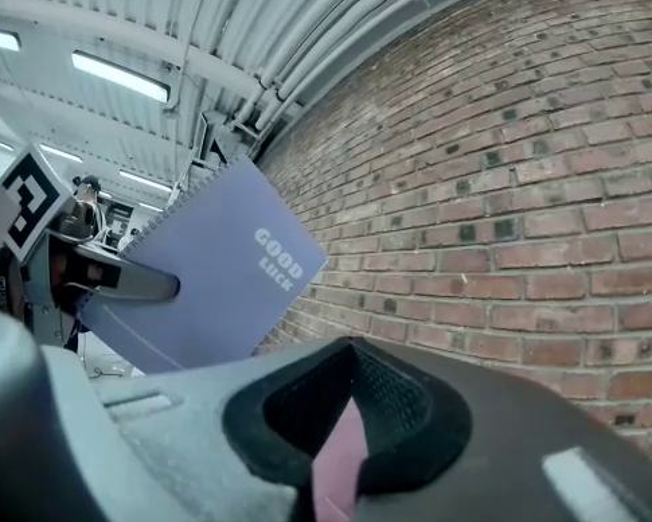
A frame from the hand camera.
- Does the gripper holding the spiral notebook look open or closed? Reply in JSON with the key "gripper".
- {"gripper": "closed"}
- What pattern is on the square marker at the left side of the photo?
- It has a blocky black and white pattern, like a printed tag.
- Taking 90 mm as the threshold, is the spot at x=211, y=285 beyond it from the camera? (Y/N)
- Y
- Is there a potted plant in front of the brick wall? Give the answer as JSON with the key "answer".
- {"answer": "no"}
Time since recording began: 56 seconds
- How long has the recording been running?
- The recording has been running for 56 seconds.
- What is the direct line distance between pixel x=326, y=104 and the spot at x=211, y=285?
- Straight line: 1461 mm.
